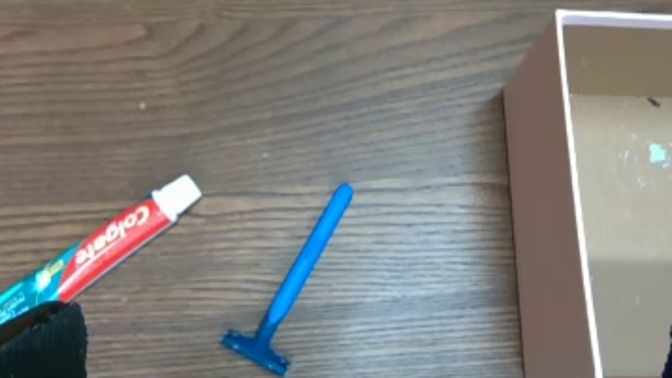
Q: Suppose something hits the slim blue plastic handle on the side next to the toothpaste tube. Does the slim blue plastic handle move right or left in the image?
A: right
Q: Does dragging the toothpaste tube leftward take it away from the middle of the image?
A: yes
